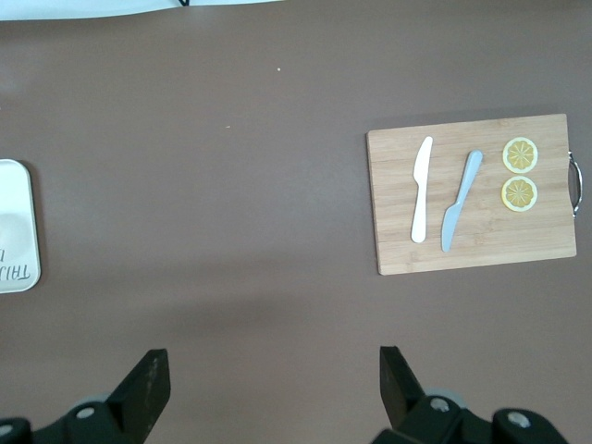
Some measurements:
greater camera distance (pixel <317, 381>, pixel <504, 426>): pixel <317, 381>
est. distance pixel <54, 55> to pixel <504, 426>: 0.754 meters
pixel <429, 248> depth estimate: 0.583 meters
relative depth pixel <249, 240> wrt pixel <157, 413>: 0.461 meters
pixel <54, 55> z distance from camera: 0.589 meters
